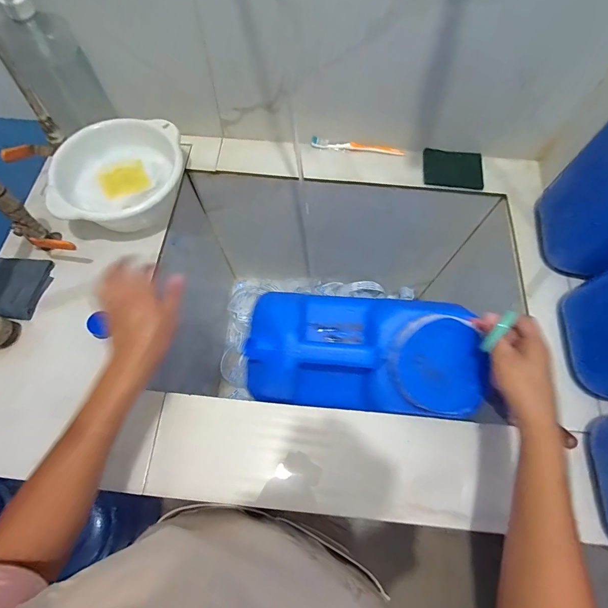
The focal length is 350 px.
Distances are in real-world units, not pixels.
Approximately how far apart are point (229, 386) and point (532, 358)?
2.290 feet

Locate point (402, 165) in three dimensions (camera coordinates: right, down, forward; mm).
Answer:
(184, -259, 676)

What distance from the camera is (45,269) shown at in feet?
1.786

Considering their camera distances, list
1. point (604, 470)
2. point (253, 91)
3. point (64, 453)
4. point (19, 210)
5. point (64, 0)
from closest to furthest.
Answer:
point (64, 453)
point (604, 470)
point (19, 210)
point (253, 91)
point (64, 0)

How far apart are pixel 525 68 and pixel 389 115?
0.200 m

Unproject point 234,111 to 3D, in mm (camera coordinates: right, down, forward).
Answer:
(-128, -347, 641)

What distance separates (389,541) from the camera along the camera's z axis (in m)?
1.204

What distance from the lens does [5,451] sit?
50.8cm

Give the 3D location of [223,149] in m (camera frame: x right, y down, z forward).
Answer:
(-0.156, -0.296, 0.677)

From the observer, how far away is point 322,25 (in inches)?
21.29

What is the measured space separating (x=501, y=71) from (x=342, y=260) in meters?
0.450

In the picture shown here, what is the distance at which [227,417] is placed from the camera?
474 millimetres

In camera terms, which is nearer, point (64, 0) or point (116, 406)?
point (116, 406)

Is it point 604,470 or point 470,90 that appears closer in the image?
point 604,470

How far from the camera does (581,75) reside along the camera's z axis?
53.8 cm

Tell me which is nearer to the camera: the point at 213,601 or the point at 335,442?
the point at 213,601

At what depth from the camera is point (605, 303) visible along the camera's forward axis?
0.452 meters

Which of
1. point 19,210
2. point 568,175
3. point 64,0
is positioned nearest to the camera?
point 19,210

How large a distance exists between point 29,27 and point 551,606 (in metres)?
0.876

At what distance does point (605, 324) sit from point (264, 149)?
0.602 meters

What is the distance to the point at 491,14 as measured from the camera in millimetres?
495

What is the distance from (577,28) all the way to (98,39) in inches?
36.85

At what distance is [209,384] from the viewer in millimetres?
852
